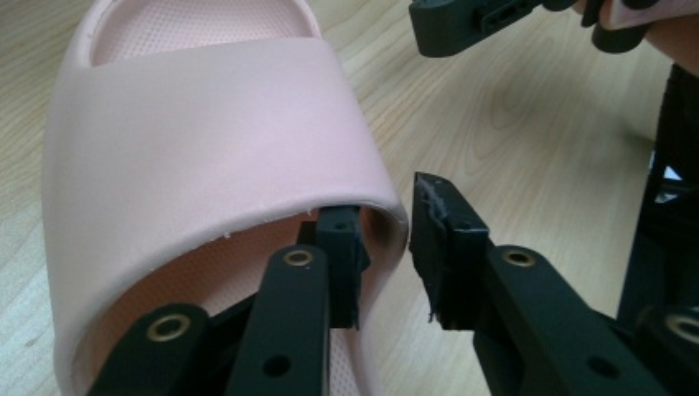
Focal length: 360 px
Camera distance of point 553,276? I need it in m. 0.068 m
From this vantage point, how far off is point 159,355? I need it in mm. 52 mm
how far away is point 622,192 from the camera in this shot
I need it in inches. 10.2 in
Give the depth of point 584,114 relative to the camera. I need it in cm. 27.3 cm
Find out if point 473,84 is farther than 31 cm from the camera no
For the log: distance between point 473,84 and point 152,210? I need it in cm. 21.7 cm
